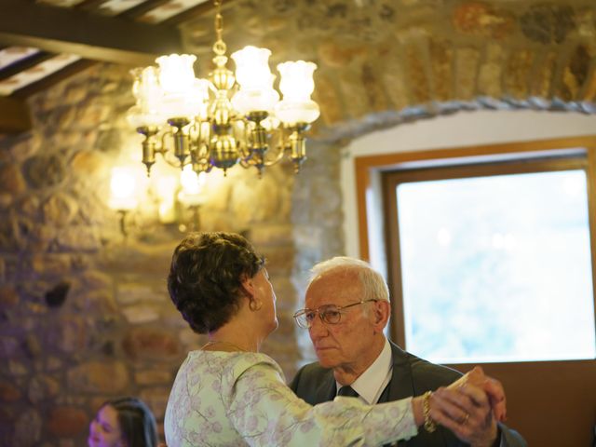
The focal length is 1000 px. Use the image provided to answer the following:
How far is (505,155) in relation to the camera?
5574mm

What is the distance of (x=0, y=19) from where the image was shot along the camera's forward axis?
14.0ft

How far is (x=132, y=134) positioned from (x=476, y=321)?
230 cm

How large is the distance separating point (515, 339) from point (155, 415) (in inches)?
84.0

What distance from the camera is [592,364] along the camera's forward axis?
5590 millimetres

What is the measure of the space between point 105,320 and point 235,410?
3.61m

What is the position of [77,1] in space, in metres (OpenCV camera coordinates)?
(-1.03, -1.04, 4.67)

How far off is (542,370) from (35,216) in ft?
9.92

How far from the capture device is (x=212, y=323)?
7.38ft

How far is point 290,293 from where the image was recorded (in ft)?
16.9

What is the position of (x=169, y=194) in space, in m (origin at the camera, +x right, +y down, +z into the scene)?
(-0.70, -0.16, 5.39)

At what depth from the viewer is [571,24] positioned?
471cm

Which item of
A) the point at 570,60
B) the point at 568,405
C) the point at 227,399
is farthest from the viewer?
the point at 568,405

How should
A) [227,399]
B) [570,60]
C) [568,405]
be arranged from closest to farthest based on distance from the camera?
[227,399]
[570,60]
[568,405]

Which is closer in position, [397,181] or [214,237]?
[214,237]

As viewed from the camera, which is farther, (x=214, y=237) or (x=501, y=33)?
(x=501, y=33)

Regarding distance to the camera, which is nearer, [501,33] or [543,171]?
[501,33]

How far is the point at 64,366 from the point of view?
567 cm

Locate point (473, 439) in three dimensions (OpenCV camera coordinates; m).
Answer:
(0.39, 0.48, 2.21)

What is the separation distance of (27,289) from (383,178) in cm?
220

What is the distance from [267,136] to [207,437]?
1981 millimetres

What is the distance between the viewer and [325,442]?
1966 mm

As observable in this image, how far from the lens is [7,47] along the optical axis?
5074 mm
